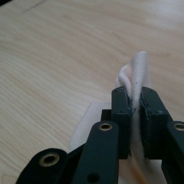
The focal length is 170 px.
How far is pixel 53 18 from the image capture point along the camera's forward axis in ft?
1.076

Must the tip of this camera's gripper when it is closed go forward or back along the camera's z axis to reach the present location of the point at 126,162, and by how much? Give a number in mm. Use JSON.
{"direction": "forward", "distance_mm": 32}

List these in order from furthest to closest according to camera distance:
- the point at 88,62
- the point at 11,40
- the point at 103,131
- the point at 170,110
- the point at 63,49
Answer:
1. the point at 11,40
2. the point at 63,49
3. the point at 88,62
4. the point at 170,110
5. the point at 103,131

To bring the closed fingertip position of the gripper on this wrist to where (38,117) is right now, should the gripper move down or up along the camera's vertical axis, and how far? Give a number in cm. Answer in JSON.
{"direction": "down", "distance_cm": 2.3}

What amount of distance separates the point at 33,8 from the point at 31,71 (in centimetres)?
18.9

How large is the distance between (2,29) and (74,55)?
6.91 inches

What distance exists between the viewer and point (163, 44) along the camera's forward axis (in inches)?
8.93

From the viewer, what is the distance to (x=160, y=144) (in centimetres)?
7.5

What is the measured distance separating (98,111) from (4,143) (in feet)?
0.342

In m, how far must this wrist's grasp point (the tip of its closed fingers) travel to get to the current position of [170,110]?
0.081

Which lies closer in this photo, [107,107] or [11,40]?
[107,107]

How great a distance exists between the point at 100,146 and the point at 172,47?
20.9cm

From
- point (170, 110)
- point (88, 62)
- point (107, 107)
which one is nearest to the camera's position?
point (170, 110)

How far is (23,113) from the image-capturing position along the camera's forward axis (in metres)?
0.211

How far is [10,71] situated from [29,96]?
64 mm

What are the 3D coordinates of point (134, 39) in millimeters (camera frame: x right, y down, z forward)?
(64, -80, 246)

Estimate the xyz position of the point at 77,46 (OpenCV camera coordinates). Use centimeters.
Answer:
(-2.1, -7.0, 26.4)

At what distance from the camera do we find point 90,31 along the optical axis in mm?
280

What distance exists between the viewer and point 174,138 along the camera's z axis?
6.0 centimetres

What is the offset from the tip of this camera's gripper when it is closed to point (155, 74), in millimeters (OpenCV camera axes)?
(52, -28, 90)

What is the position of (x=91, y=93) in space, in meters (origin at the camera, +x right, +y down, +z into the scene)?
(0.000, 0.002, 0.204)

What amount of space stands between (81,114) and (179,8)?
0.251 metres

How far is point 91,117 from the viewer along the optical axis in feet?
0.602

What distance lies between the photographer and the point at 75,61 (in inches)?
9.61

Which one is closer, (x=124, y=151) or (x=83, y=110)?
(x=124, y=151)

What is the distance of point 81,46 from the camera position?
0.858ft

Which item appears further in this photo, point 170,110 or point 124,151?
point 170,110
